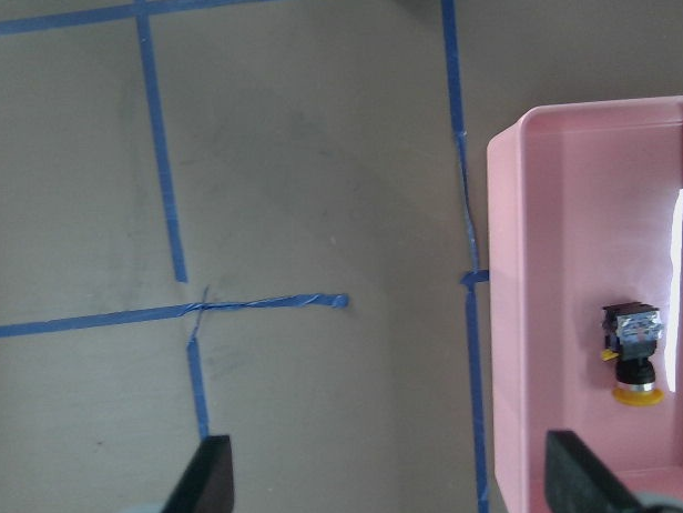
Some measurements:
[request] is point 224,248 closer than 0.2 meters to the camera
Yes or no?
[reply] no
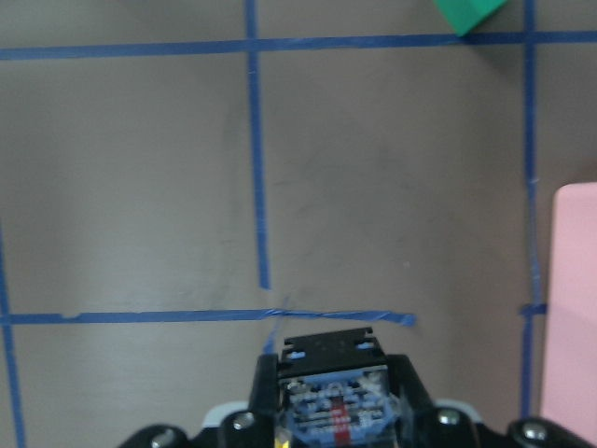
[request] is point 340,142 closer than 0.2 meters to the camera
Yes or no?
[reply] no
